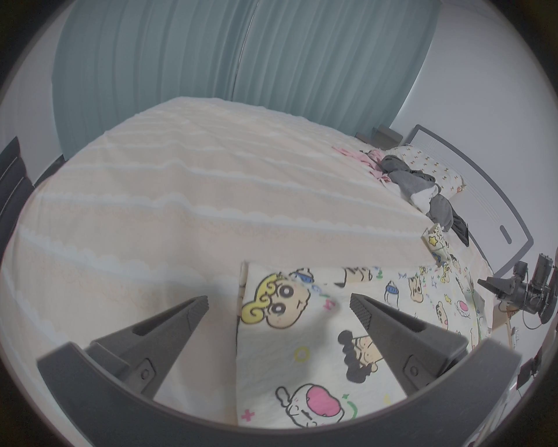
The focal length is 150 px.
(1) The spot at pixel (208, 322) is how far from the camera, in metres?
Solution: Approximately 0.083 metres.
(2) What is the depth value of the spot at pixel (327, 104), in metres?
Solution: Somewhere near 1.055 metres.
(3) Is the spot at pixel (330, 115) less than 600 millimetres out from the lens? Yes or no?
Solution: no
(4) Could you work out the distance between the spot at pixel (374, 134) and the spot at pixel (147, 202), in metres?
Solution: Looks like 2.021 metres.
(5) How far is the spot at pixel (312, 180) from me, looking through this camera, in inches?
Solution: I'd estimate 10.2 inches.
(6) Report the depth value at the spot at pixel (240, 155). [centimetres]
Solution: Roughly 25.1 centimetres from the viewpoint.
